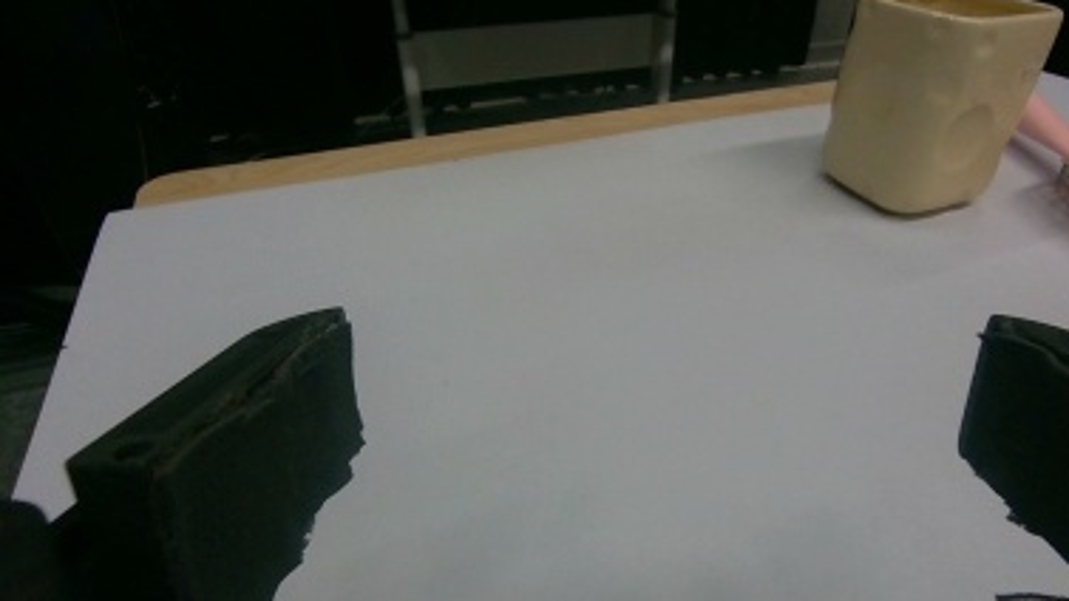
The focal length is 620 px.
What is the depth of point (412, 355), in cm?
25.9
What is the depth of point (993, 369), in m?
0.084
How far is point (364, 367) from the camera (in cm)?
25.2
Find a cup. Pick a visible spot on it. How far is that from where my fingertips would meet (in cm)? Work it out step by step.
Where the fingertips would meet: at (653, 353), depth ≈ 11.4 cm
Cup: at (948, 43), depth ≈ 30.3 cm
Ahead = object depth − fingertip depth = 30.3 − 11.4 = 18.9 cm
Right of the fingertips ≈ 16.3 cm
Down from the fingertips ≈ -14.1 cm
Total distance = √(ahead² + right² + down²) = √(18.9² + 16.3² + (-14.1)²) = 28.7 cm
